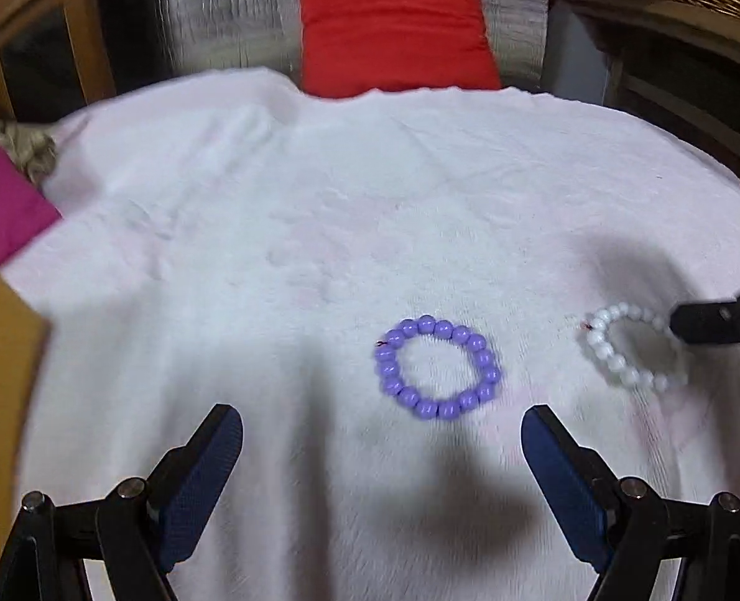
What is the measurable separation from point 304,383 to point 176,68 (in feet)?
3.26

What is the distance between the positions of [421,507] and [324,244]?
171 millimetres

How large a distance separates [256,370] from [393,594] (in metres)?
0.12

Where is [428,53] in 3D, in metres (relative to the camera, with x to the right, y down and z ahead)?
(0.110, -0.474, 0.617)

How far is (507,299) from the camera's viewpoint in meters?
0.20

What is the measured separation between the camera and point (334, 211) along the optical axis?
0.28m

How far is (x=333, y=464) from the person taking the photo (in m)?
0.15

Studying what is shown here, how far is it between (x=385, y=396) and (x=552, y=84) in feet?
3.47

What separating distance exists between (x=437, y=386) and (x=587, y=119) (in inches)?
19.90

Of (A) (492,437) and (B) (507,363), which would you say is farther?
(B) (507,363)

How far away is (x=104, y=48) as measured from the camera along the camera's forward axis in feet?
1.84

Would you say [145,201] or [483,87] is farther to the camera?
[483,87]

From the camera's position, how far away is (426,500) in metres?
0.13

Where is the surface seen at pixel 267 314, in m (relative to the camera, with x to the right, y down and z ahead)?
(-0.058, 0.008, 0.211)

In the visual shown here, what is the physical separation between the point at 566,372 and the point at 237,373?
0.17 m

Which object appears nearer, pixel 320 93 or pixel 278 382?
pixel 278 382

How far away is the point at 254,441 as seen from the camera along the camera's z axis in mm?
159

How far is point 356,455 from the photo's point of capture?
150mm

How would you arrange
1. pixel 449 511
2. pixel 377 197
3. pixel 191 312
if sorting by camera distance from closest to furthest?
1. pixel 449 511
2. pixel 191 312
3. pixel 377 197

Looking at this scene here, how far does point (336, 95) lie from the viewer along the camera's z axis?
63.2 cm

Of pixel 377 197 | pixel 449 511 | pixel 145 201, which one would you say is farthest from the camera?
pixel 145 201

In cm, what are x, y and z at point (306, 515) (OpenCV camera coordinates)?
(-2.6, 8.5, 13.3)

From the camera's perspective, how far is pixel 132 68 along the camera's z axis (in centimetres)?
67.5
